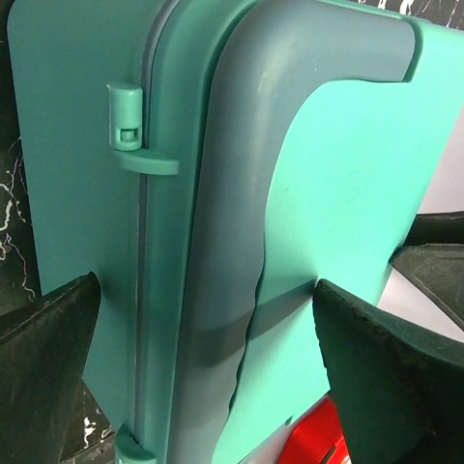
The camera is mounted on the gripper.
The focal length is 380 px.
does the gripper need to shift right to line up with the hinge near (135, 159)
Write 1 for yes and 0 for no. Answer: 0
